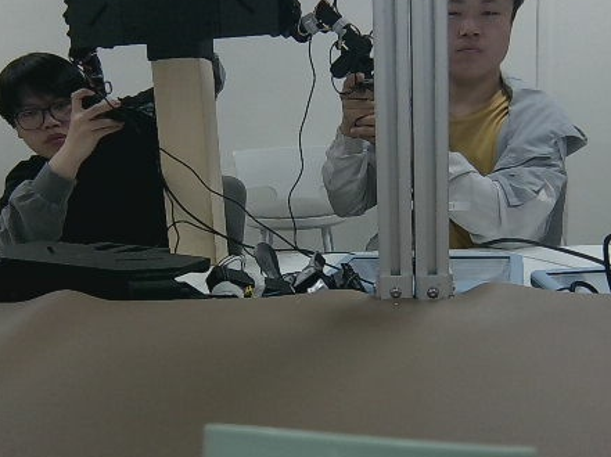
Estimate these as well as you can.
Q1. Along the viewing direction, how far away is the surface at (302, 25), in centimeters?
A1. It's roughly 124.1 centimeters from the lens.

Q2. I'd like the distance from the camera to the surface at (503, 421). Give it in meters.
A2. It's roughly 0.357 meters from the lens.

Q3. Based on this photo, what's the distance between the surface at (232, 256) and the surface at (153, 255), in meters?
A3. ~0.581 meters

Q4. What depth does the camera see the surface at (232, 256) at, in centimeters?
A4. I'd estimate 133.8 centimeters.

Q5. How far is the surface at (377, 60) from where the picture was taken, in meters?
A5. 0.563 meters or so.

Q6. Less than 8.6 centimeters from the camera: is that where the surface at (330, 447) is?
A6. No

